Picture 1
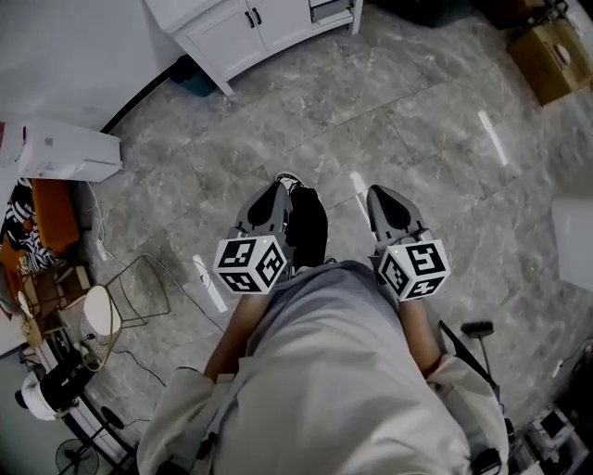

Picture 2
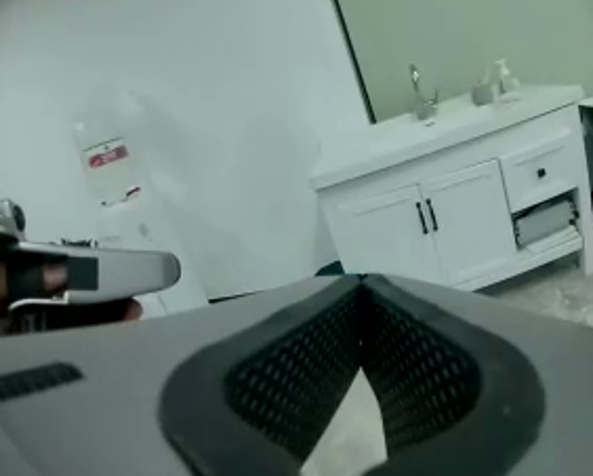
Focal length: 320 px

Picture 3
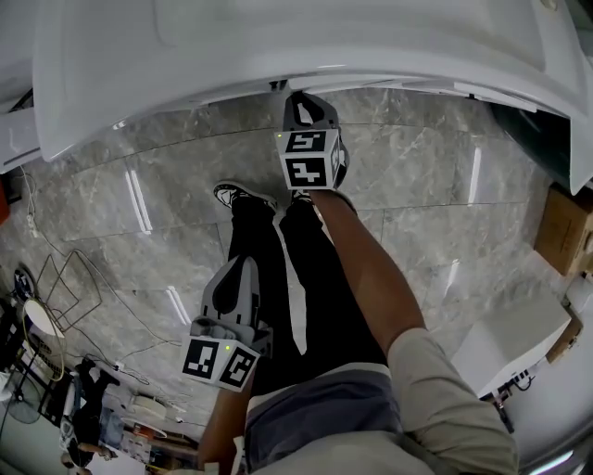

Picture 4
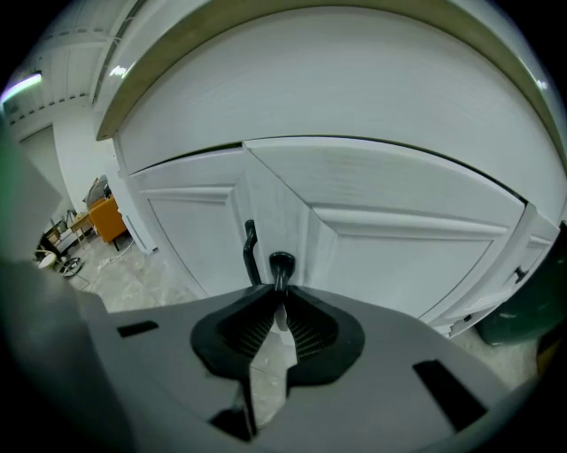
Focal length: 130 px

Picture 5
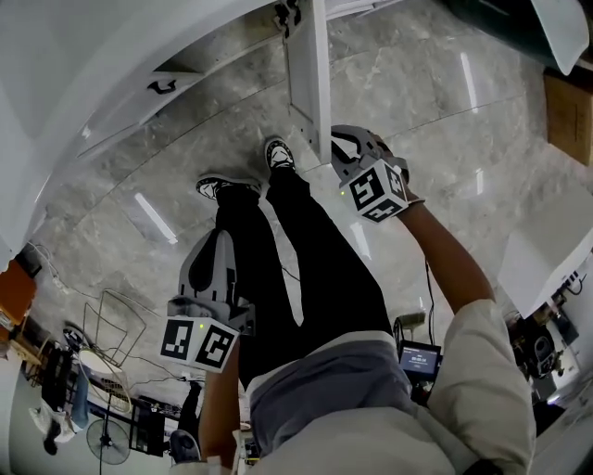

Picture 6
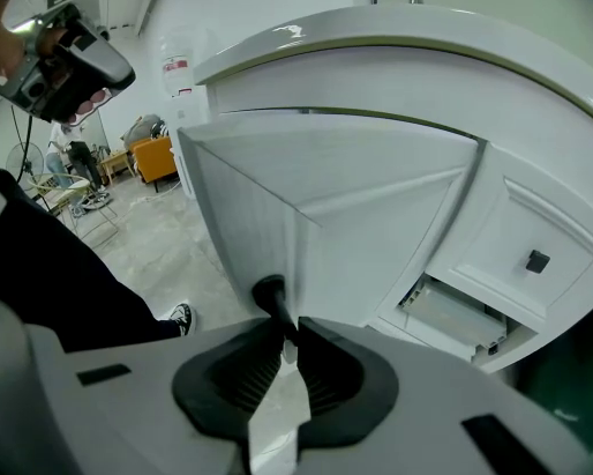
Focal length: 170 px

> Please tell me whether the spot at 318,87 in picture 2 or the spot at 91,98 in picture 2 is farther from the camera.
the spot at 91,98 in picture 2
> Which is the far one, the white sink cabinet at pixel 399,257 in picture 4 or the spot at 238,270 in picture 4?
the spot at 238,270 in picture 4
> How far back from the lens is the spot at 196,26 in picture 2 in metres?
approx. 1.39 m
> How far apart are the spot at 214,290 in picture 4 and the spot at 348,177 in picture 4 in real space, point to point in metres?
approx. 0.36 m
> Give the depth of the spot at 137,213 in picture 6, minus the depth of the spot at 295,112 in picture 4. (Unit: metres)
1.21 m
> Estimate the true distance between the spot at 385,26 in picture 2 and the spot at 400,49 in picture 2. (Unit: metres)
approx. 0.14 m
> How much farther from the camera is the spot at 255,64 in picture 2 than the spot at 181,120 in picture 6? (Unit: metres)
0.37 m
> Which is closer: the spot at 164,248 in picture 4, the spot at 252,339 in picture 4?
the spot at 252,339 in picture 4
